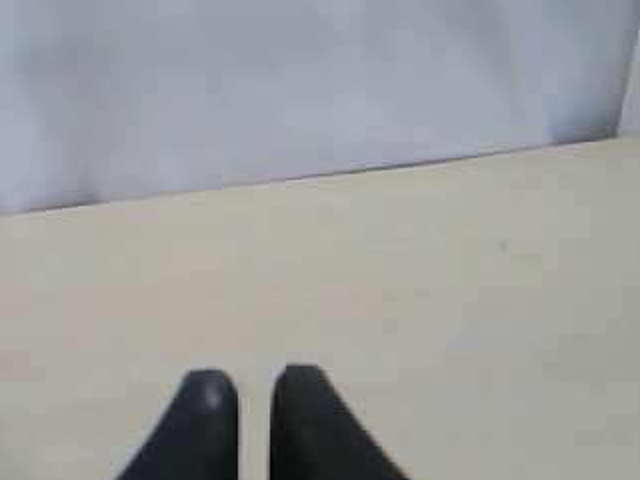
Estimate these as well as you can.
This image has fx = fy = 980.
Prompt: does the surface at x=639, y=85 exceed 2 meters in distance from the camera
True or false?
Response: False

